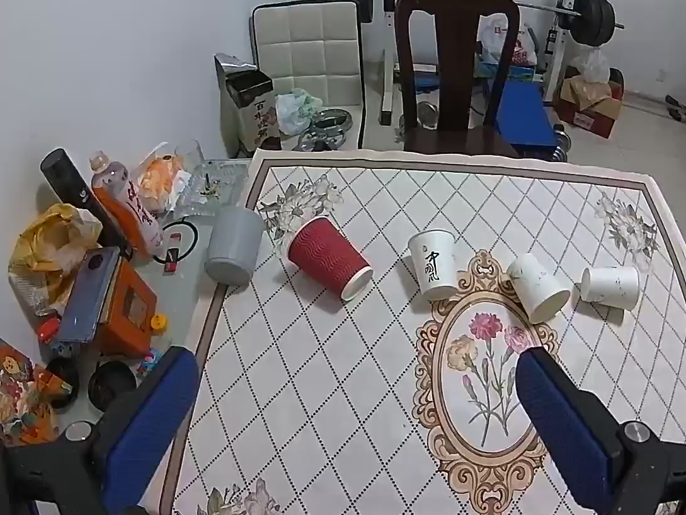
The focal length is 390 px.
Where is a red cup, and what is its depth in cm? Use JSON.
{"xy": [318, 248], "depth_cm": 54.8}
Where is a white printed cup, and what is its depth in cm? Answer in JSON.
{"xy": [430, 248], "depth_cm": 54.9}
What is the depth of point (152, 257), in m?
0.651
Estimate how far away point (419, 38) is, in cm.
219.4
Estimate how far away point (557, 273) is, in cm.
57.6
